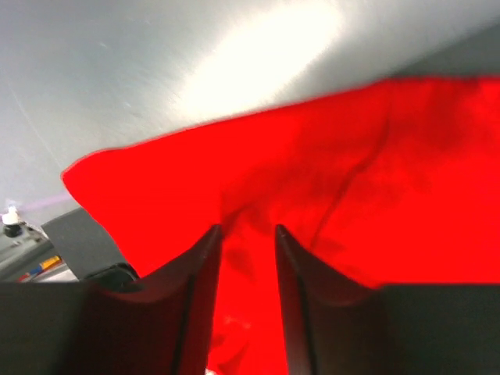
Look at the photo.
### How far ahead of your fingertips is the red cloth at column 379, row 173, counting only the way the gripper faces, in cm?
2.7 centimeters

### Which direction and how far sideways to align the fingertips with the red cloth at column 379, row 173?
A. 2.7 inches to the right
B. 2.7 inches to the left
A

